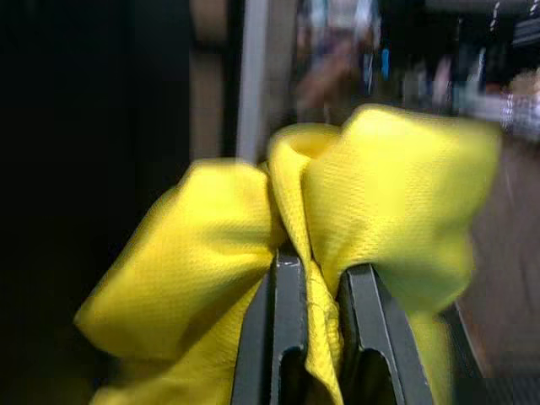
(1) camera to the yellow garment located at (396, 193) distance pls
(A) 1 cm (B) 4 cm (C) 9 cm (D) 2 cm
Solution: (C) 9 cm
(2) Is it the case that point (269, 260) is closer to the camera than point (370, 361)?
(A) No (B) Yes
Solution: (A) No
(3) Based on this photo, what's the distance between the yellow garment located at (396, 193) and point (440, 282)?
(A) 10 cm (B) 2 cm (C) 6 cm (D) 3 cm
Solution: (D) 3 cm
(4) Is point (201, 361) more than 19 cm from where the picture was taken?
(A) Yes (B) No
Solution: (B) No
(5) what depth is point (440, 282) at
(A) 10 cm (B) 6 cm (C) 15 cm
Solution: (A) 10 cm
